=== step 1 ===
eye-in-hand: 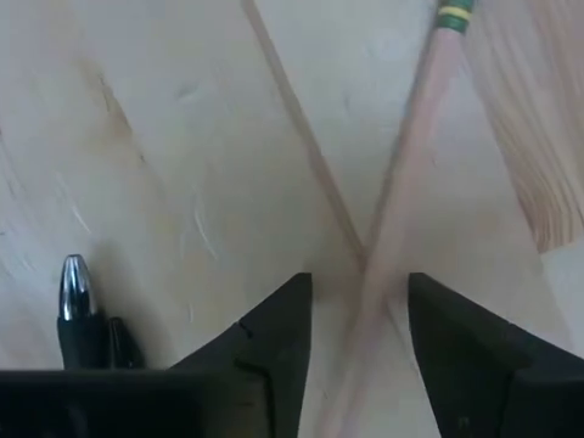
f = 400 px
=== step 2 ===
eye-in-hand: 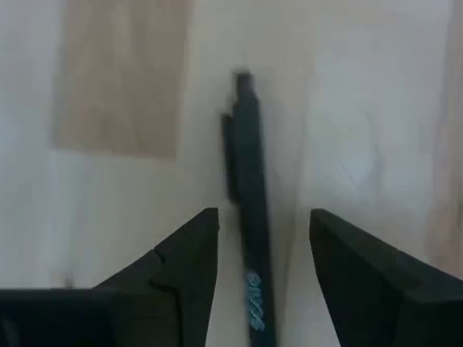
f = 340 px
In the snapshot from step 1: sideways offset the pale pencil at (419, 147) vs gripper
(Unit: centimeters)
1.5 to the right
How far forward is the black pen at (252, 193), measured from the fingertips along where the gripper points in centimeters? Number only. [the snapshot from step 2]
0.6
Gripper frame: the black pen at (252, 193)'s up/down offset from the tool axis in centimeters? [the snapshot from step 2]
0.7 up
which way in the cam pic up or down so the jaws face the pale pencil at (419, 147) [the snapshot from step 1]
up
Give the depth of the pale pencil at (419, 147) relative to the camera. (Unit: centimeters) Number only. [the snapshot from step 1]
10.1
